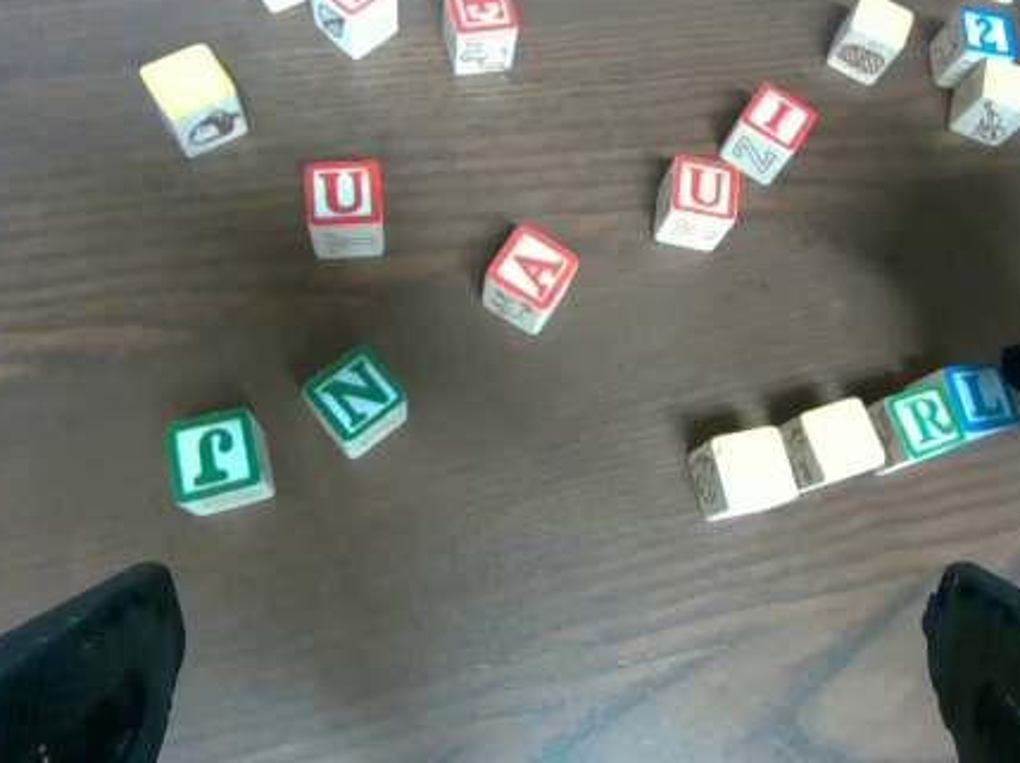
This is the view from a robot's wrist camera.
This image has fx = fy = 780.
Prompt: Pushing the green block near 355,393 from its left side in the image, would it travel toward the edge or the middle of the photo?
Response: the middle

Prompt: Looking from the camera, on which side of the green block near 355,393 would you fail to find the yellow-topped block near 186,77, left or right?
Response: right

